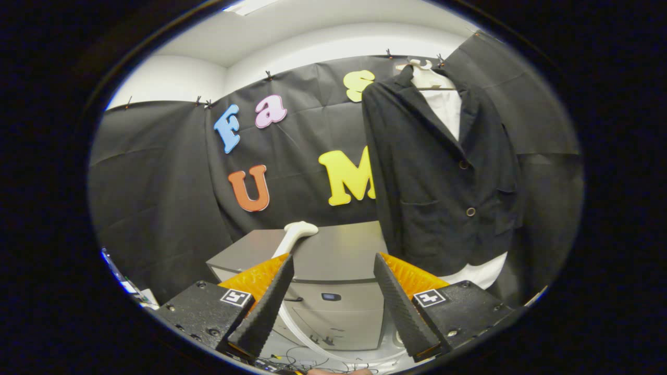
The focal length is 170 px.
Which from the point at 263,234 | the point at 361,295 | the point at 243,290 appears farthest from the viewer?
the point at 263,234

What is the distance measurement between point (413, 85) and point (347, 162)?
578 mm

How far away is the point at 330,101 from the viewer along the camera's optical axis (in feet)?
2.662

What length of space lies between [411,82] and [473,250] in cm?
53.5

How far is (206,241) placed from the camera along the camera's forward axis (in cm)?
78.9

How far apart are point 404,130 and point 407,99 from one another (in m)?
0.091

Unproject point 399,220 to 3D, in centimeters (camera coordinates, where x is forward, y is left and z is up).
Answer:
(41.4, -16.0, -9.1)

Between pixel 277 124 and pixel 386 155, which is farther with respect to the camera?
pixel 277 124

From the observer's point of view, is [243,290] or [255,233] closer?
[243,290]

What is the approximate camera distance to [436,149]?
320 millimetres

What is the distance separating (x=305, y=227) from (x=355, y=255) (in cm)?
22.0

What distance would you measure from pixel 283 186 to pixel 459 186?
0.861m

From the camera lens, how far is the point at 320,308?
0.307 m

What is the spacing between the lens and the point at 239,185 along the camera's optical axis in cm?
95.4

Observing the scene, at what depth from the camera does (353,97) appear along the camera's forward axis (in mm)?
792

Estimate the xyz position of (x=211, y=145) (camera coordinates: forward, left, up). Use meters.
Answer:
(0.873, 0.881, 0.360)

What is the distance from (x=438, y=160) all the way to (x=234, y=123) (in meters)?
1.141

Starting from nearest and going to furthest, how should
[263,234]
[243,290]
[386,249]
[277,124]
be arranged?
1. [243,290]
2. [386,249]
3. [263,234]
4. [277,124]

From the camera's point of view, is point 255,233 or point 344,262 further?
point 255,233

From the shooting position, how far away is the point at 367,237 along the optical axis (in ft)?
1.609

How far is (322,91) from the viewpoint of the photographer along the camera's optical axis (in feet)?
2.616

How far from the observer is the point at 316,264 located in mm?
360

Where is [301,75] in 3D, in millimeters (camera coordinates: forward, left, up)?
(779, 227, 811)
